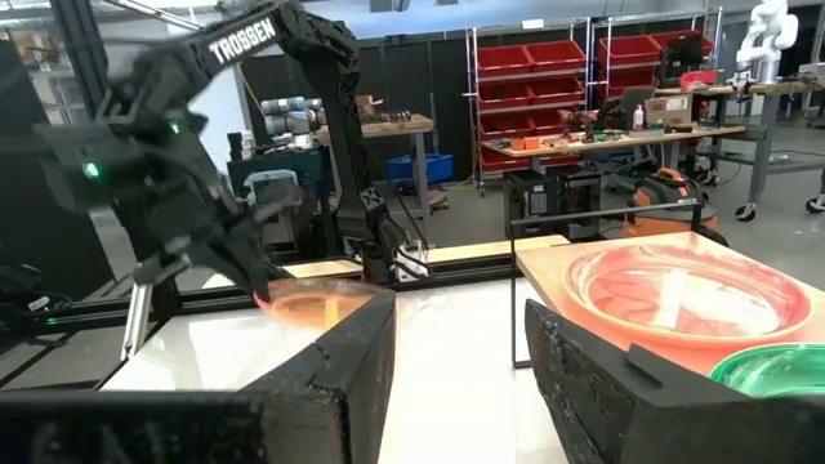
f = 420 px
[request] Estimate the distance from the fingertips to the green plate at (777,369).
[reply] The straight-line distance between the gripper tips and the green plate at (777,369) is 20.9 centimetres.
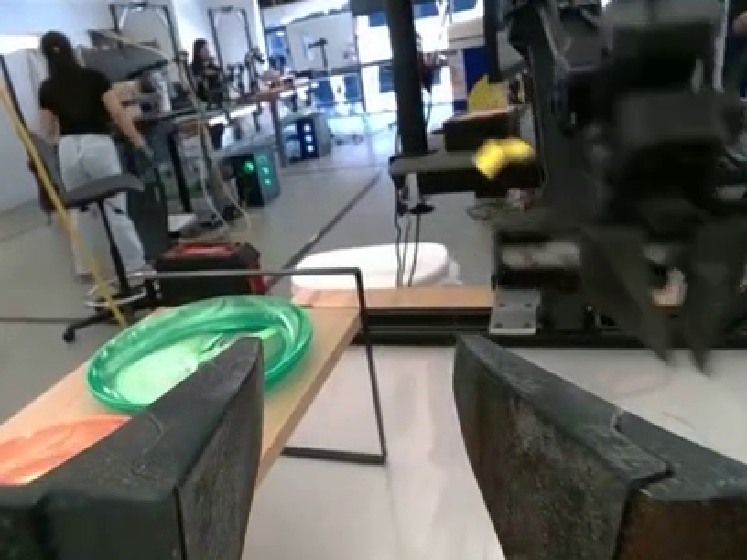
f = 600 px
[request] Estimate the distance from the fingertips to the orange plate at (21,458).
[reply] The straight-line distance between the gripper tips and the orange plate at (21,458) is 28.7 centimetres.
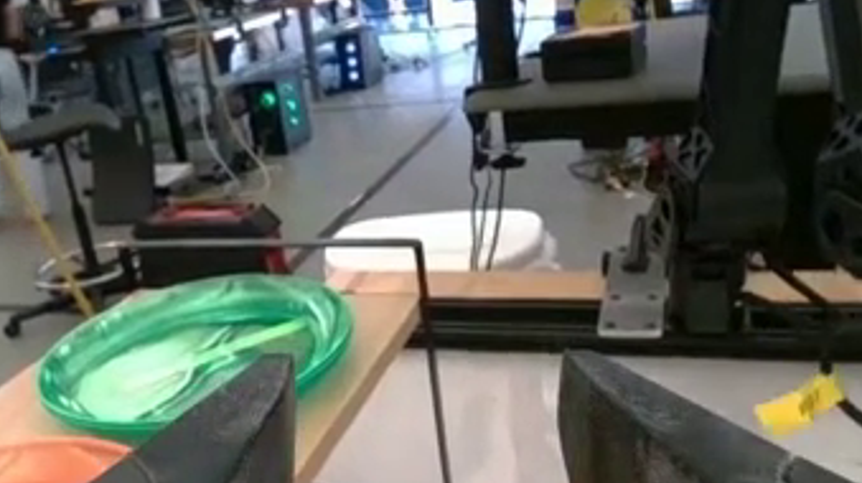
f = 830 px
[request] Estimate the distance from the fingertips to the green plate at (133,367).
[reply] The straight-line distance between the gripper tips and the green plate at (133,367) is 32.5 centimetres.
